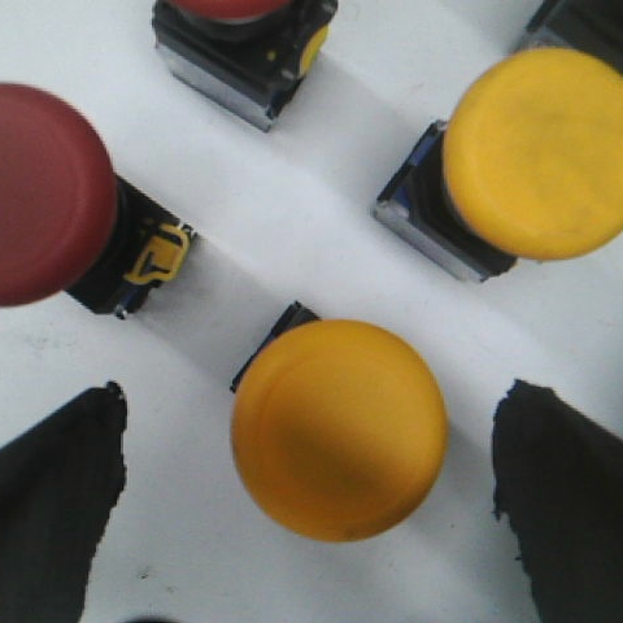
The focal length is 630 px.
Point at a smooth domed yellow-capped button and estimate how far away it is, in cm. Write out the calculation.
Location: (338, 431)
Opposite edges: (339, 321), (339, 540)
Apparent size = 540 − 321 = 219 px
Actual size ≈ 3.8 cm
Depth = focal length × actual size ÷ apparent size = 630 × 3.8 ÷ 219 = 10.9 cm
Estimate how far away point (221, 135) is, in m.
0.186
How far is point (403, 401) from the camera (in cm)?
11.0
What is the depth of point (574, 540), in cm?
9.1
